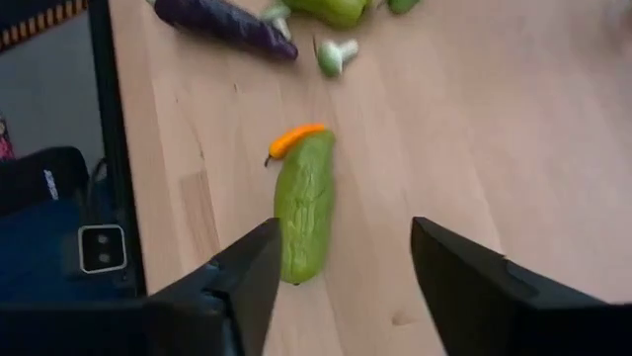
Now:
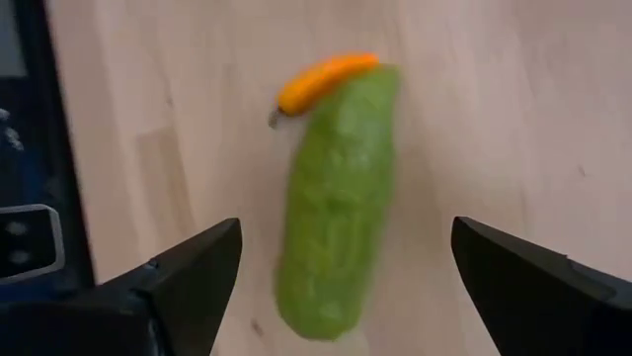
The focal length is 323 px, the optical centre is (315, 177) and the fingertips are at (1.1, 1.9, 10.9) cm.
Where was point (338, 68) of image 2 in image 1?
[300, 132]
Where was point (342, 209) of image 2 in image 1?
[303, 203]
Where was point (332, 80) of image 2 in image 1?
[297, 138]
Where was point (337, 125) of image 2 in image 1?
[299, 161]
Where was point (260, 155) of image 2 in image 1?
[258, 184]
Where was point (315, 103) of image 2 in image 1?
[288, 151]
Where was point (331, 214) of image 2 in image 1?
[297, 207]
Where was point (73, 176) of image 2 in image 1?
[132, 207]
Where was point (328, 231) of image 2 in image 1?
[296, 216]
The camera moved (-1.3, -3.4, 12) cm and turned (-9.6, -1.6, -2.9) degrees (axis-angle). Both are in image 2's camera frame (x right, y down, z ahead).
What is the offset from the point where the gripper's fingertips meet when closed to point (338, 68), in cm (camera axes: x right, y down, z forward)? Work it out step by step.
Match in image 1: (300, 132)
Lens distortion: small
Without the rotation = (300, 132) rotated by (9.6, 1.6, 2.9) degrees = (312, 75)
Parallax in x = 312 - 338 = -26 px
Pixels from centre = 312 - 315 = -3 px
Depth = (focal length * move right - pixels from centre * move ahead) / parallax = (323 * (-1.3) - (-3) * 12) / (-26) = (-419.9 - (-36)) / (-26) = -383.9 / (-26) = 14.8 cm
Right of the camera = (x - centre x) * depth / focal length = (338 - 315) * 14.8 / 323 = 1.1 cm
Down from the camera = (y - centre y) * depth / focal length = (68 - 177) * 14.8 / 323 = -5.0 cm
From the fingertips = (right, down, depth) - fingertips = (1.1, -5.0, 14.8) - (1.1, 1.9, 10.9) = (0.0, -6.9, 3.9) cm
Between the fingers? no
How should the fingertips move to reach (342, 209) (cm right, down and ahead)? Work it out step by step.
Match in image 1: (303, 203)
Lens distortion: small
Without the rotation = (303, 203) rotated by (9.6, 1.6, 2.9) degrees = (312, 148)
Parallax in y = 148 - 209 = -61 px
Pixels from centre = 148 - 177 = -29 px
Depth = (focal length * move down - pixels from centre * move ahead) / parallax = (323 * (-3.4) - (-29) * 12) / (-61) = (-1098.2 - (-348)) / (-61) = -750.2 / (-61) = 12.3 cm
Right of the camera = (x - centre x) * depth / focal length = (342 - 315) * 12.3 / 323 = 1.0 cm
Down from the camera = (y - centre y) * depth / focal length = (209 - 177) * 12.3 / 323 = 1.2 cm
From the fingertips = (right, down, depth) - fingertips = (1.0, 1.2, 12.3) - (1.1, 1.9, 10.9) = (-0.1, -0.7, 1.4) cm
Between the fingers? no
